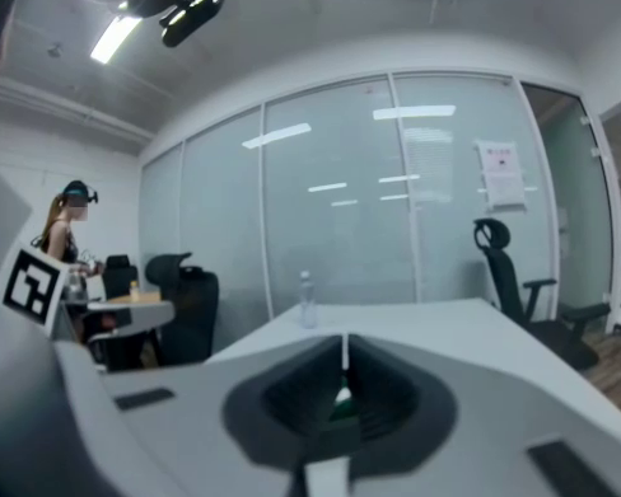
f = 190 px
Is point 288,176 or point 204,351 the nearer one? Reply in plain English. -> Point 204,351 is the nearer one.
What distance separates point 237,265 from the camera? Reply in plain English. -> That's 159.7 cm.
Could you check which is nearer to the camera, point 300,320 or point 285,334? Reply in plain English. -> Point 285,334, by the look of it.
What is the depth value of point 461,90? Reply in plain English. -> Roughly 87.4 cm.
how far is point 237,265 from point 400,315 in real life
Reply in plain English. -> Around 132.4 cm.
